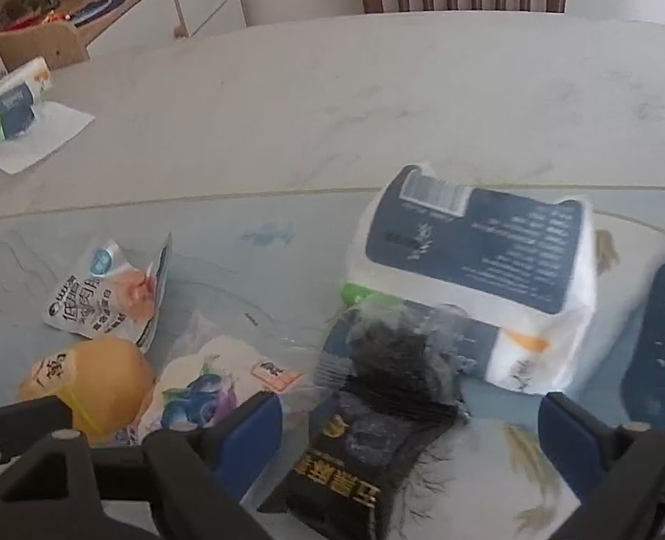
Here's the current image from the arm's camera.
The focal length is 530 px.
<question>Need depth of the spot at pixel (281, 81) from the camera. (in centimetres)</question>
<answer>approx. 46.3 cm</answer>
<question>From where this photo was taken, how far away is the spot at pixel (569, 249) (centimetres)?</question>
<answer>approx. 19.9 cm</answer>
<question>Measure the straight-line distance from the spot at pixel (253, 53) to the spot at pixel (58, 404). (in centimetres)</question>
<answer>approx. 43.5 cm</answer>
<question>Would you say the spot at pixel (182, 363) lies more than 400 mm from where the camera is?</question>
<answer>no</answer>
